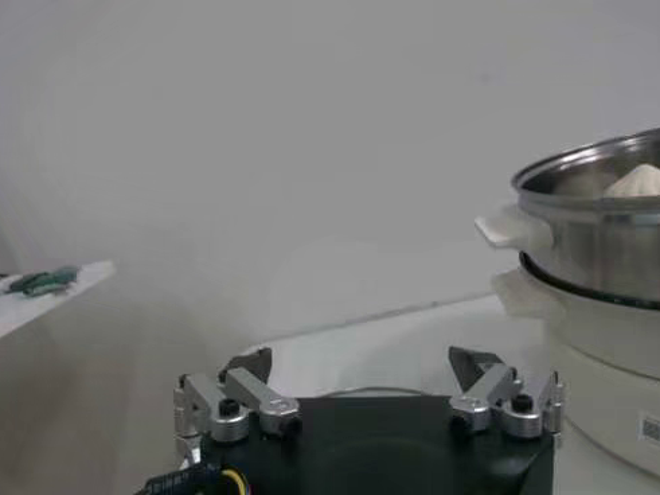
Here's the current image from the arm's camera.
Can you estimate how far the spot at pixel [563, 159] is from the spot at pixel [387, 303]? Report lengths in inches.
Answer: 13.6
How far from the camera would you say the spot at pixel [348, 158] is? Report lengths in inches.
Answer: 25.5
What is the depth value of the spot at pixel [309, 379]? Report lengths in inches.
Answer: 23.1
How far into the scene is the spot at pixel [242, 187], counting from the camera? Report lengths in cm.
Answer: 66.2
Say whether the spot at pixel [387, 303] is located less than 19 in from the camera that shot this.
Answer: nope
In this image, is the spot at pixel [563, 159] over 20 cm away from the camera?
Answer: yep
